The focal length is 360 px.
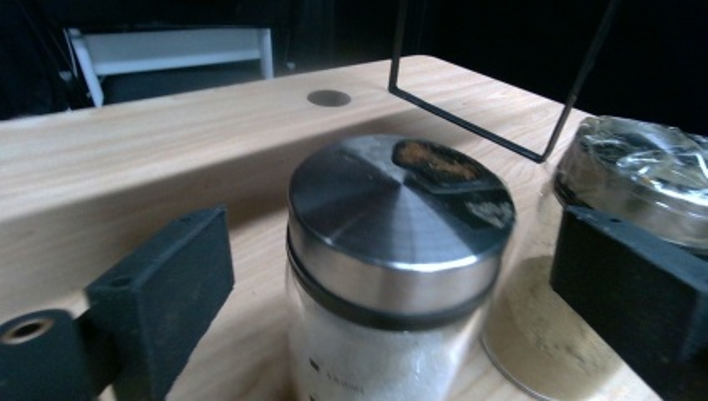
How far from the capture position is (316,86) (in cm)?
33.3

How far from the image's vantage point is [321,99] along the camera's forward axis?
30.6cm

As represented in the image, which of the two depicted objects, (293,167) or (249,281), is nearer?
(249,281)

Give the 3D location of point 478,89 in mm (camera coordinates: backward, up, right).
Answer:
(-368, 113, 129)

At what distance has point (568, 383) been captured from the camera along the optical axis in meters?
0.115

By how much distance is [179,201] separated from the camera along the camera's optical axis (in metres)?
0.184

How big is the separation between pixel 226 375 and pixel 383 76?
0.326 meters

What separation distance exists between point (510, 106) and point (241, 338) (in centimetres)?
31.0

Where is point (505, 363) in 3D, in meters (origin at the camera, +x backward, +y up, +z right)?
(-0.127, -0.058, 0.054)

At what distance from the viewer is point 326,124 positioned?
0.880 ft

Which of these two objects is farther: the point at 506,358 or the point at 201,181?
the point at 201,181

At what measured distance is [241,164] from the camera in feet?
0.704

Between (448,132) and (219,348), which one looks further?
(448,132)

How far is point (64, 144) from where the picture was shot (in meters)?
0.217

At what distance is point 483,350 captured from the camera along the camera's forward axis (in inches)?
5.18

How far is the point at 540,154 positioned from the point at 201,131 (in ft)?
0.778

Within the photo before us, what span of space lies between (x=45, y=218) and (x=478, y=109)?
0.309 metres
